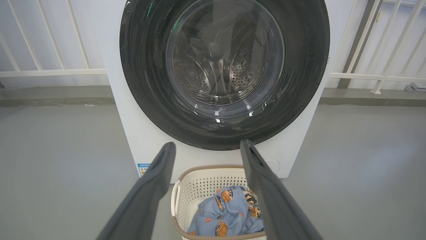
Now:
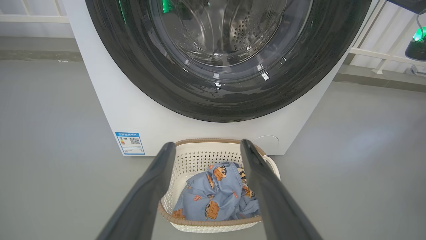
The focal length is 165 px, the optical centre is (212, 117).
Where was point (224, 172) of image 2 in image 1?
[231, 195]
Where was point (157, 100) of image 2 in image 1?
[172, 135]
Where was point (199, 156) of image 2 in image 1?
[209, 182]
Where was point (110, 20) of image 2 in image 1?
[140, 81]
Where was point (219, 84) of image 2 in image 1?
[219, 120]
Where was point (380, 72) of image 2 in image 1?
[379, 92]
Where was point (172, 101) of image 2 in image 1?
[184, 135]
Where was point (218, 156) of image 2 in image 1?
[225, 181]
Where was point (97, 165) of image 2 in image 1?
[120, 194]
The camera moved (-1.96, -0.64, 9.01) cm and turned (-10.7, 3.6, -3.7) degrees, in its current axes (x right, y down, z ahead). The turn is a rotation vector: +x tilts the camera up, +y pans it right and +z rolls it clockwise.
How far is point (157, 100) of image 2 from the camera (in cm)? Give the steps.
In image 1: (172, 135)
Lens distortion: small
With the camera's turn undone = (172, 135) rotated by (10.7, -3.6, 3.7) degrees = (161, 101)
Shift in x = 161 - 157 = 4 px, too small to triangulate
Depth ≈ 35.2 cm
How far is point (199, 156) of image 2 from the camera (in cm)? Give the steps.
In image 1: (209, 182)
Lens distortion: small
With the camera's turn undone = (209, 182) rotated by (10.7, -3.6, 3.7) degrees = (196, 148)
Shift in y = 148 - 156 = -8 px, too small to triangulate
Depth ≈ 48.9 cm
